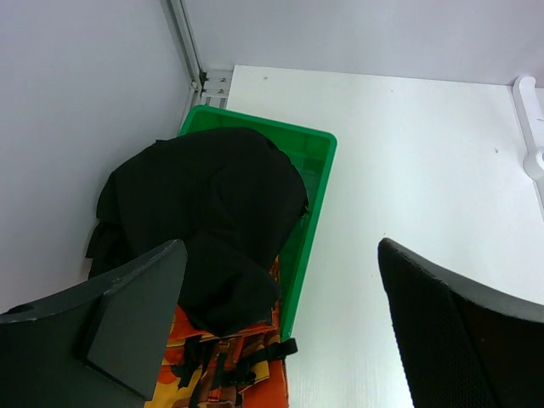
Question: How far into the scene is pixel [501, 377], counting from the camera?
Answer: 6.6 centimeters

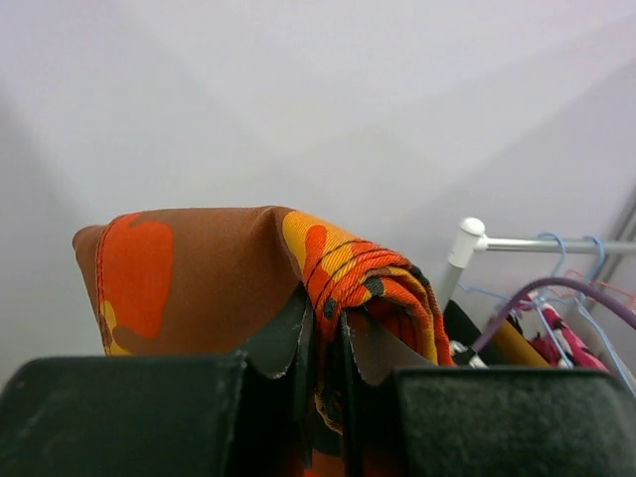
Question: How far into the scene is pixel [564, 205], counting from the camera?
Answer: 74.7 centimeters

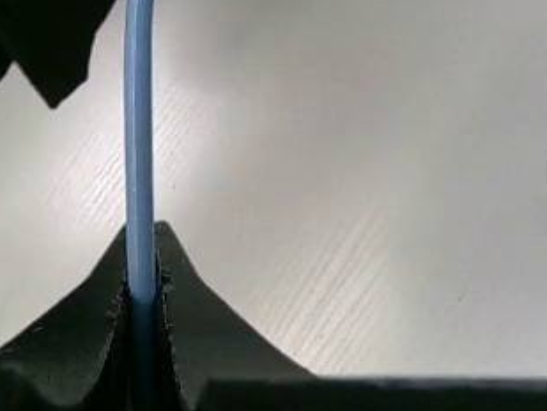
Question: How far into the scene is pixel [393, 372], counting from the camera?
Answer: 38.3 centimeters

